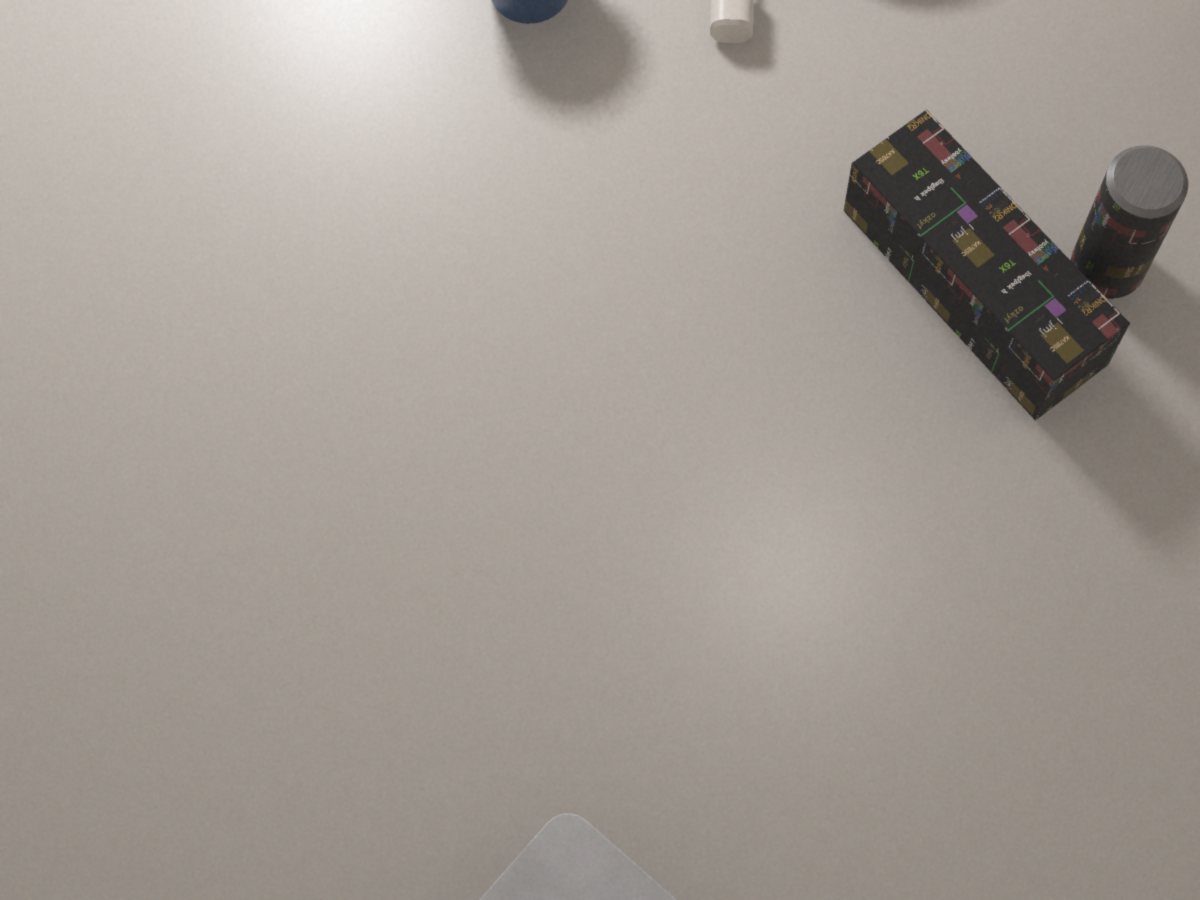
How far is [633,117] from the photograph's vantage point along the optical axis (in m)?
1.48

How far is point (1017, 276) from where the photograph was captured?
4.412 feet

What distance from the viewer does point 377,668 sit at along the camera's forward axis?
1342 mm

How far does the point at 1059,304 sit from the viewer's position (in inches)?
52.62

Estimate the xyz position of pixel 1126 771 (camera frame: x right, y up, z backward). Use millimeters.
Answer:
(343, -209, -1301)

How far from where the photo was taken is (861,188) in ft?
4.57

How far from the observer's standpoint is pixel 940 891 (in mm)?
1278

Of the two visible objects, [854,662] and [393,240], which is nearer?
[854,662]

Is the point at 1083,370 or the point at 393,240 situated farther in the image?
the point at 393,240

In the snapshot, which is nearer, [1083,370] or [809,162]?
[1083,370]

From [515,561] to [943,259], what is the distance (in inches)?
13.99

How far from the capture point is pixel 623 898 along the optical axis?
1.19m

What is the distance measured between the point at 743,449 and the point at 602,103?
0.29 meters

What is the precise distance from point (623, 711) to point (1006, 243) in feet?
1.34

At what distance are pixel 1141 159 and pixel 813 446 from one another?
29.0cm

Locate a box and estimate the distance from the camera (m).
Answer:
(982,264), 1.349 m

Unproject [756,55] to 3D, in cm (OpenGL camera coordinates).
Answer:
(11.7, 29.5, -149.6)

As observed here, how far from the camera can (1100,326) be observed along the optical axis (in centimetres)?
133.0
